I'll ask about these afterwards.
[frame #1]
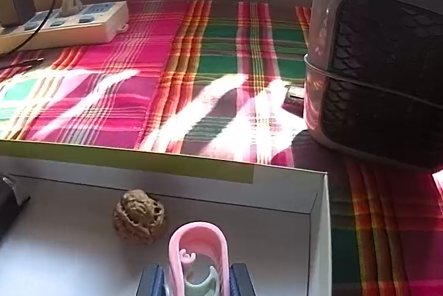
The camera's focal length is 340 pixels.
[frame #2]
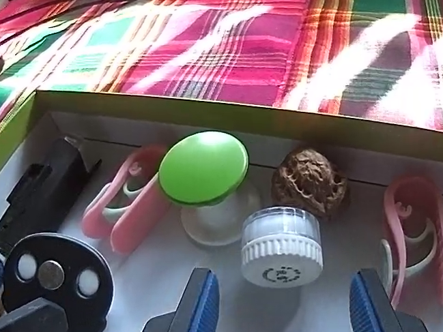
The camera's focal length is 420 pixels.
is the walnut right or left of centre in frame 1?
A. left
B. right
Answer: A.
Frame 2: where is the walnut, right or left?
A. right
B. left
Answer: A.
